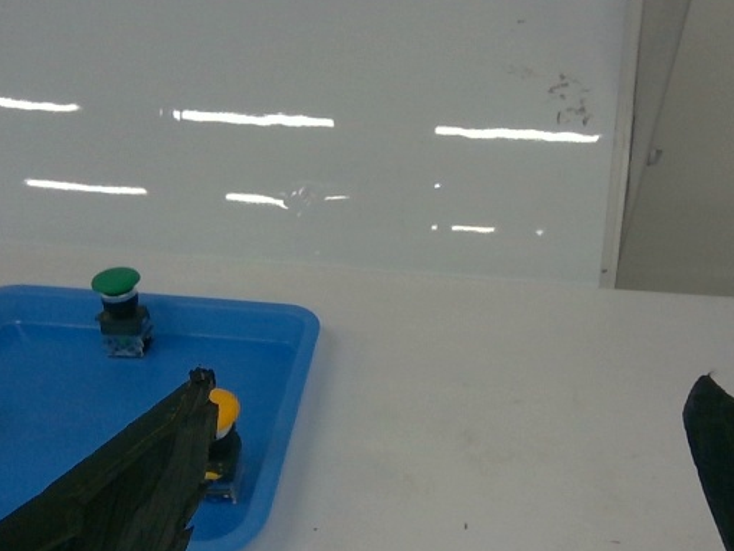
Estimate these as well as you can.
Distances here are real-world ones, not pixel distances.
| line length pixel 622,230 to pixel 531,181 | 4.9 inches. |
| pixel 576,279 depth (from camera) | 26.8 inches. |
| depth to pixel 471,72 | 25.8 inches. |
